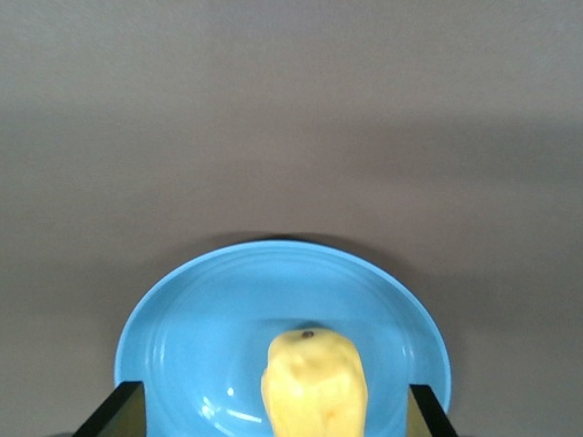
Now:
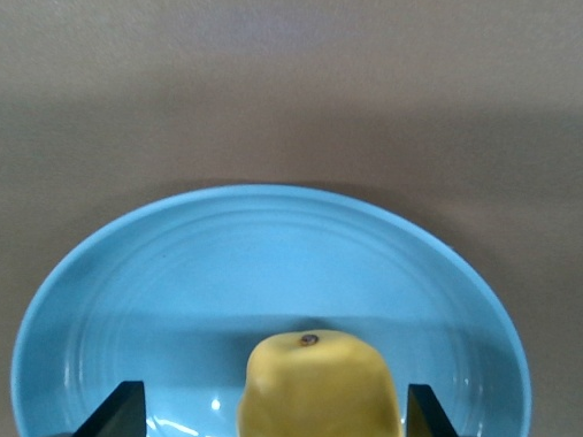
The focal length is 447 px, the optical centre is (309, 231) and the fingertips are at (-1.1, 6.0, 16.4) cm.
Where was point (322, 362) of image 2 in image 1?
[315, 348]
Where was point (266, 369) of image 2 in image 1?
[280, 354]
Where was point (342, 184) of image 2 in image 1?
[332, 237]
